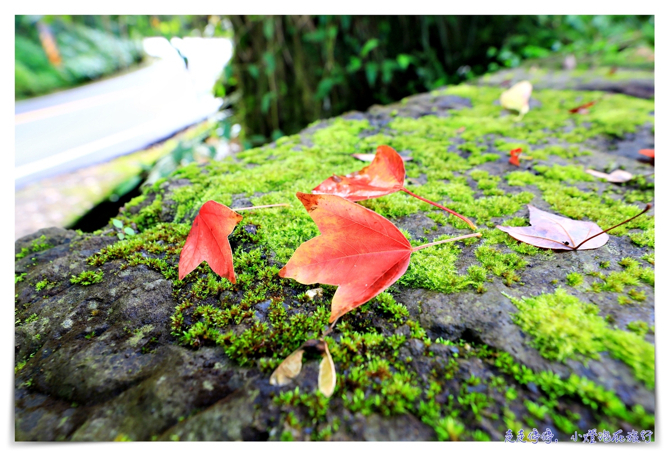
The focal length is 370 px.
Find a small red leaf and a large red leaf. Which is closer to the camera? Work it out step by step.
Small red leaf: pixel (376, 182), depth ≈ 19.3 cm
Large red leaf: pixel (351, 252), depth ≈ 14.1 cm
Depths: 14.1 < 19.3
Closer: large red leaf
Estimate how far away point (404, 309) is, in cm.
14.1
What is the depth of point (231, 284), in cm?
15.4
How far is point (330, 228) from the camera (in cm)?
14.1
